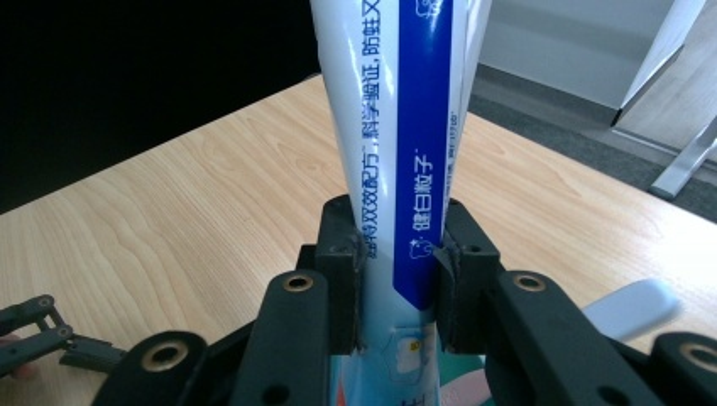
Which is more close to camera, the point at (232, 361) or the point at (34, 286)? the point at (232, 361)
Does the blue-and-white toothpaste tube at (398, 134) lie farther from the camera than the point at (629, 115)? no
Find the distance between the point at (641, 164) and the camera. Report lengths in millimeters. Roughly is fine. about 1255 mm
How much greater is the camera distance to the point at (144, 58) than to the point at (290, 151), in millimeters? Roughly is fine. about 159 mm
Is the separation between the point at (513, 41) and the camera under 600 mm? no
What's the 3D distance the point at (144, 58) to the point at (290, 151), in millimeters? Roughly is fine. about 347 mm
